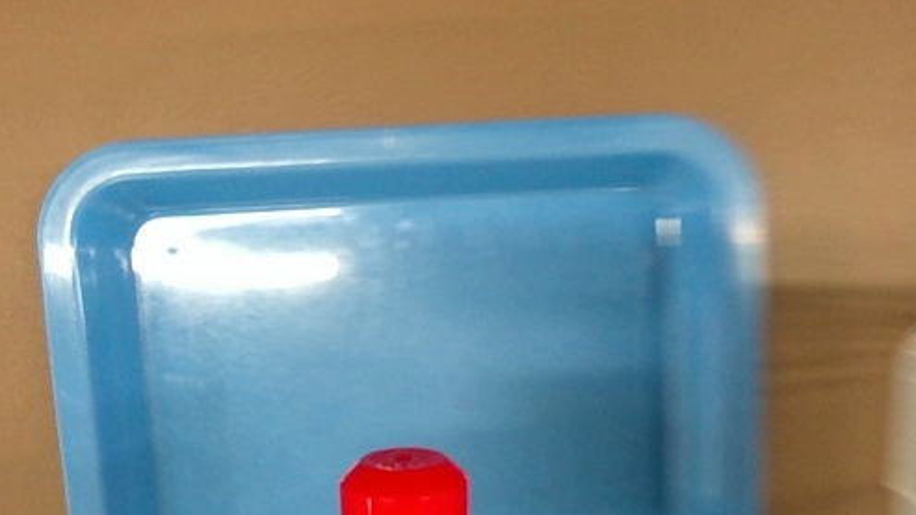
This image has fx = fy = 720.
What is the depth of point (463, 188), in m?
0.28
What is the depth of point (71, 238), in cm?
25.5
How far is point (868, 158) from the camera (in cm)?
28.6
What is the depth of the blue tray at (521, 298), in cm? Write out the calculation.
Physical size ≈ 26.3 cm
Edges: (55, 400), (758, 404)
Size in pixels = √((758 - 55)² + (404 - 400)²) = 703 px
Depth = focal length × physical size / size in pixels = 720 × 26.3 / 703 = 26.9 cm
